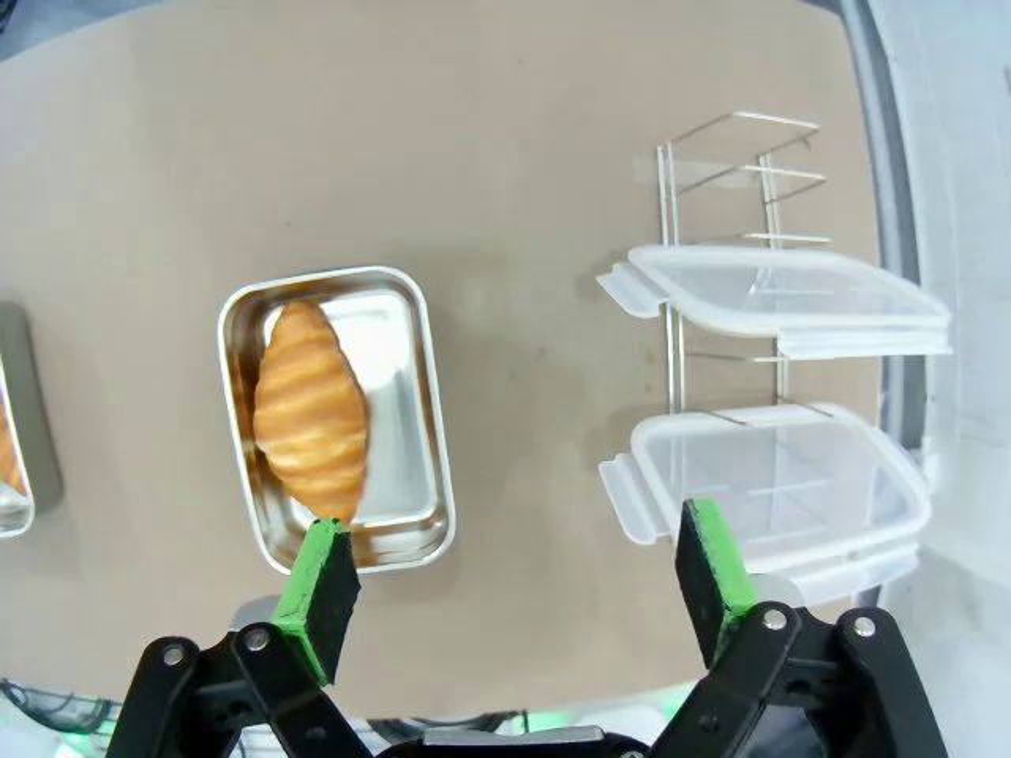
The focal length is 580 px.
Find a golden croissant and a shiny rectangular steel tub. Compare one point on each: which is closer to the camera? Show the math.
Golden croissant: at (310, 417), depth ≈ 33.2 cm
Shiny rectangular steel tub: at (373, 303), depth ≈ 37.5 cm
Comparison: 33.2 < 37.5
Answer: golden croissant
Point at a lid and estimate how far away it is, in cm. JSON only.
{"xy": [826, 303], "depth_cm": 26.8}
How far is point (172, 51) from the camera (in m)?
0.327
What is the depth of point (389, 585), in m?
0.402
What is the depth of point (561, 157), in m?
0.376
